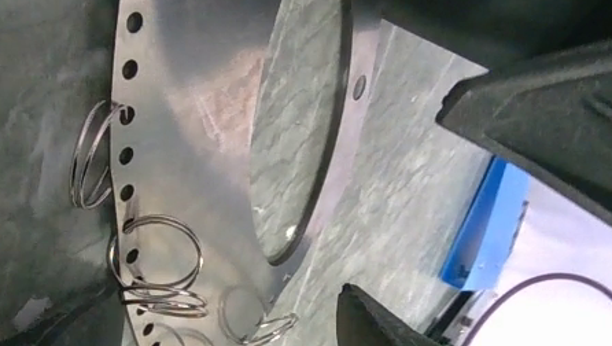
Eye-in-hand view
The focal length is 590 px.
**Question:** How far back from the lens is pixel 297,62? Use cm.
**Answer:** 18.4 cm.

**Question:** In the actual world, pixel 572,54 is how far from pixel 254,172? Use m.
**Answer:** 0.092 m.

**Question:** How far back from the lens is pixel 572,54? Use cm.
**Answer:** 15.5 cm.

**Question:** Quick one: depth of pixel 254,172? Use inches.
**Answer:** 7.3 in.

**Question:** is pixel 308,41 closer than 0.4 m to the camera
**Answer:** Yes.

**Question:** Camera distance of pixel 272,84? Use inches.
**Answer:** 6.9 in.

